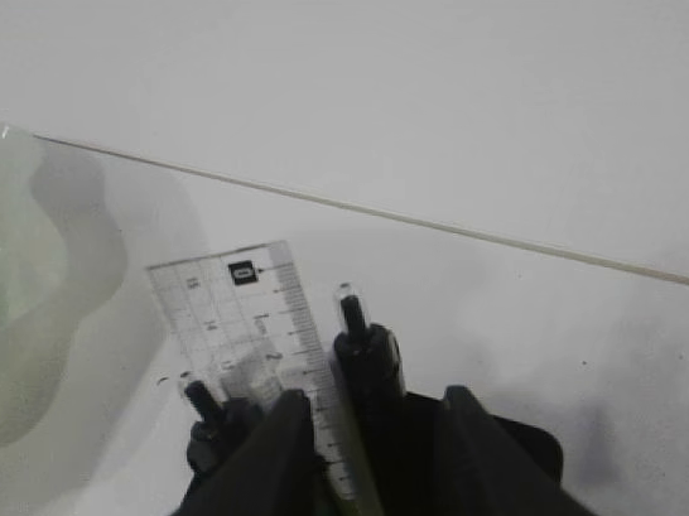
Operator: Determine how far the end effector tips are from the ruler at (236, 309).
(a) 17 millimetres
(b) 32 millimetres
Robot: b
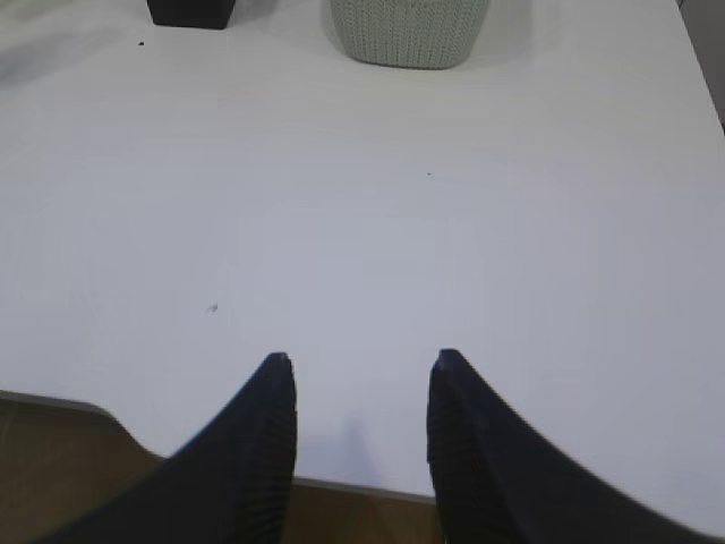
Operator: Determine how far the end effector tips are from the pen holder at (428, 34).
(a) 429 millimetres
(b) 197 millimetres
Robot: a
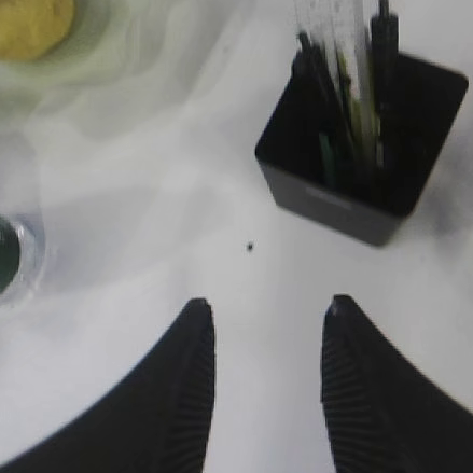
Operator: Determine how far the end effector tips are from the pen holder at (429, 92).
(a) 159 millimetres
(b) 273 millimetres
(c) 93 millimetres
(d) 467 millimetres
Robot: a
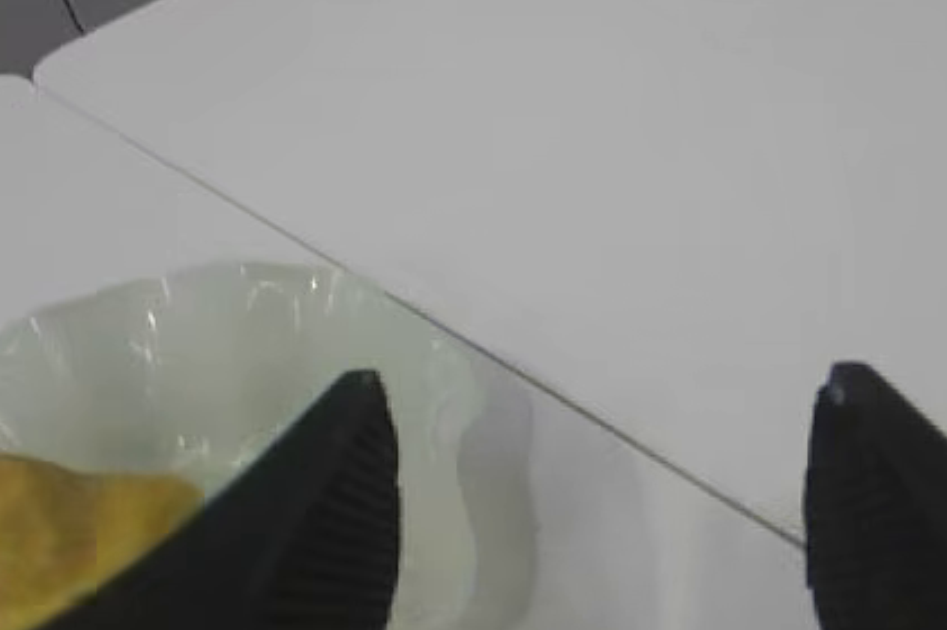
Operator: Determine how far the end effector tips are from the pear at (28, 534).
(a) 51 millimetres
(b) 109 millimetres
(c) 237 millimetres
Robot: c
